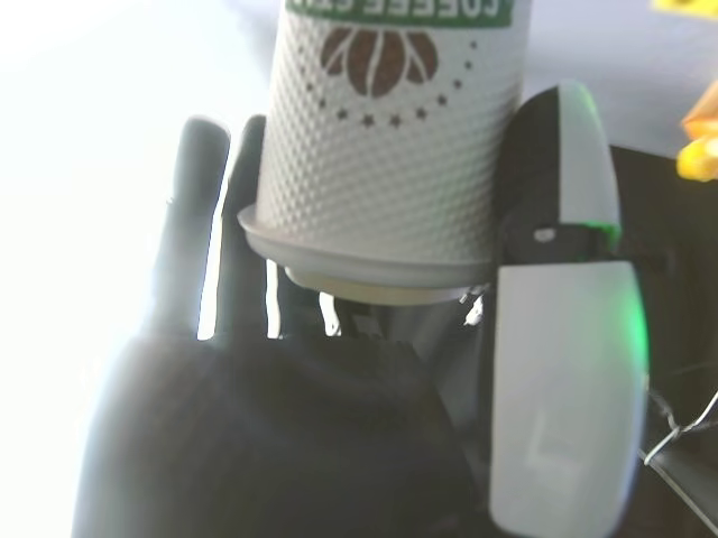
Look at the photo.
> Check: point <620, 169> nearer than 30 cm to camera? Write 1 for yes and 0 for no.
0
